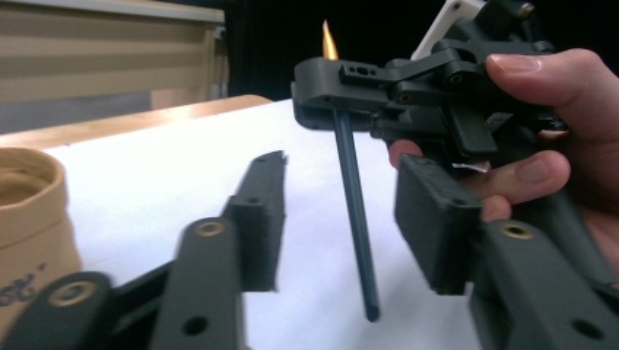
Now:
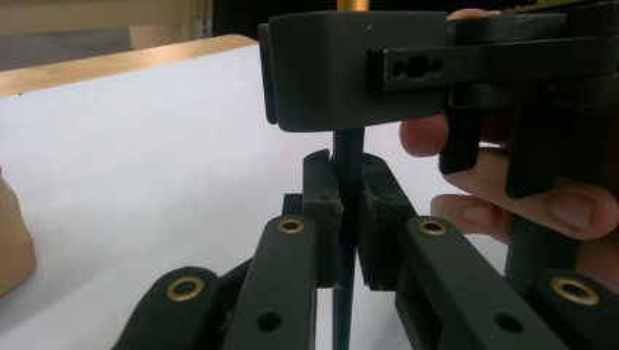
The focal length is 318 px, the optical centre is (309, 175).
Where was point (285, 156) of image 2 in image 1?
[300, 198]
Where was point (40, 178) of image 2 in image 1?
[83, 215]
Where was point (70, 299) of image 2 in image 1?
hidden
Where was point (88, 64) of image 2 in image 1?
[122, 121]
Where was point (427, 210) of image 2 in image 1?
hidden
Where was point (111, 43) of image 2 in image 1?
[133, 105]
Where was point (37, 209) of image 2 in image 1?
[81, 241]
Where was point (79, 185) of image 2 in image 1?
[117, 221]
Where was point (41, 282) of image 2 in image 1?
hidden
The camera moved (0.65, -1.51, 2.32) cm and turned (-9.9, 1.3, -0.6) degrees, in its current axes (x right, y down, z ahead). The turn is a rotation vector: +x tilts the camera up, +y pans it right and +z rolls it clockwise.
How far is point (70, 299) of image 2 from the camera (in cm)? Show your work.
Match in image 1: hidden, so can't triangulate
Depth: about 16.2 cm
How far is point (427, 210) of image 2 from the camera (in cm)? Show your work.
Match in image 1: hidden, so can't triangulate
Depth: about 27.9 cm
